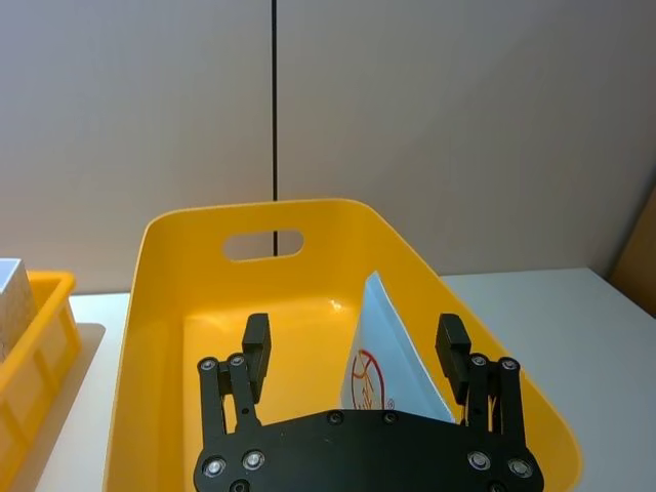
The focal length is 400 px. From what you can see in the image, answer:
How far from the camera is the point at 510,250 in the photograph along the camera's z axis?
49.7 cm

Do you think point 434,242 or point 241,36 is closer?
point 241,36

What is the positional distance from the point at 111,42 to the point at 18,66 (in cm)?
7.4

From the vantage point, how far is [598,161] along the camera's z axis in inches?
17.63

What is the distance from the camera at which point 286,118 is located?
37.3 cm

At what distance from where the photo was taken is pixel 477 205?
455mm

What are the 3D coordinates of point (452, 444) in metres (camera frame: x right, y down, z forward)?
(0.034, 0.055, 0.112)

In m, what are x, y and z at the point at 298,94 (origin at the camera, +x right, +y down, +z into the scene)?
(-0.028, -0.137, 0.364)

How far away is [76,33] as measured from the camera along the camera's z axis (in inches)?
12.27

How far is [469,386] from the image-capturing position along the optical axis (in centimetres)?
13.9

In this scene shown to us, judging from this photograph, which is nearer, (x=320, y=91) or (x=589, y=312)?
(x=320, y=91)

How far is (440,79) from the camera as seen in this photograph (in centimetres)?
37.6

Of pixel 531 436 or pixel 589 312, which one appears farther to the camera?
pixel 589 312

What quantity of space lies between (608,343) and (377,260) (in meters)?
0.259

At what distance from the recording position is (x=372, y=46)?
0.353m

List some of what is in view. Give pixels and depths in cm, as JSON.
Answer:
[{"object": "large yellow bin", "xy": [165, 297], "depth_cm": 34.2}]

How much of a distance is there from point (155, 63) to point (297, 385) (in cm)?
29.7

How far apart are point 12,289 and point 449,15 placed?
408 mm
